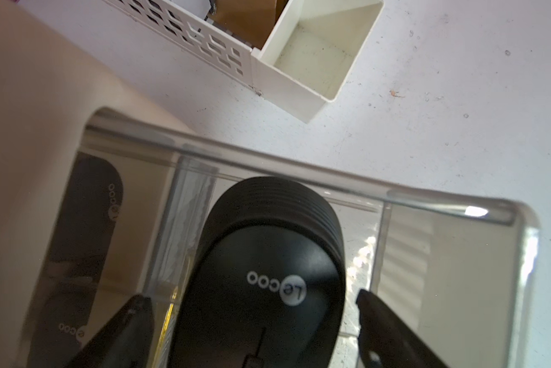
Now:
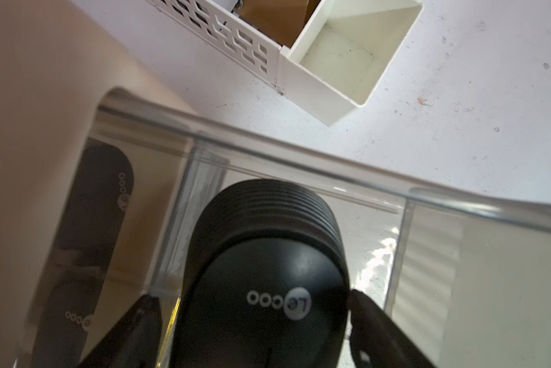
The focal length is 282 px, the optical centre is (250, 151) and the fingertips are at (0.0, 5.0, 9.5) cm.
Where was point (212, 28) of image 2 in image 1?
[187, 35]
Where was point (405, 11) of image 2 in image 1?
[368, 9]
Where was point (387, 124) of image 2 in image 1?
[362, 117]
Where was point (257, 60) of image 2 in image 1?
[233, 63]
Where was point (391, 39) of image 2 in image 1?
[359, 36]
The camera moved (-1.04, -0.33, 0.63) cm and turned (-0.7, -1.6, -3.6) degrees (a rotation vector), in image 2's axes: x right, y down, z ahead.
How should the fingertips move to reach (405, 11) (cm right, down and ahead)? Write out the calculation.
In image 1: (368, 9)
Lens distortion: small
With the camera's turn undone = (368, 9) rotated by (0.7, 1.6, 3.6) degrees = (387, 11)
Disparity in x = 387 - 405 = -18 px
Pixels from centre = 387 - 250 = 137 px
Depth = (focal length · move right - pixels from centre · move ahead) / disparity = (282 · (-1.04) - 137 · 0.63) / (-18) = (-293.28 - 86.31) / (-18) = -379.59 / (-18) = 21.1 cm
Right of the camera ≈ 11.6 cm
Down from the camera ≈ -9.8 cm
Offset = (right, down, depth) - fingertips = (11.6, -9.8, 21.1) - (0.0, 5.0, 9.5) = (11.6, -14.8, 11.6) cm
Is that point where the fingertips would close? no
